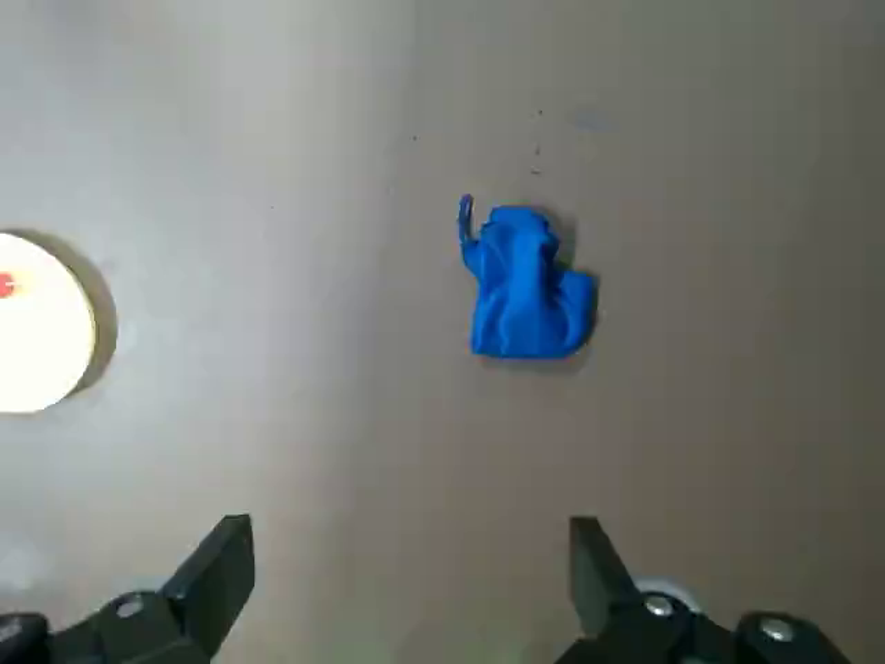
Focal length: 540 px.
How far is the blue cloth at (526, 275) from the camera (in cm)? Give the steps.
Actual size ≈ 14.4 cm
Opposite edges: (526, 208), (526, 357)
Size in the image = 357 - 208 = 149 px
Distance from the camera = focal length × actual size / size in the image = 540 × 14.4 / 149 = 52.2 cm
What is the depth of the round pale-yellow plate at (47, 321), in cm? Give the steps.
Actual size ≈ 16.2 cm
Opposite edges: (48, 252), (48, 406)
Size in the image = 406 - 252 = 154 px
Distance from the camera = focal length × actual size / size in the image = 540 × 16.2 / 154 = 56.8 cm
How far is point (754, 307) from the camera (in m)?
0.53
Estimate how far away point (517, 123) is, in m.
0.51
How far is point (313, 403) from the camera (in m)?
0.56
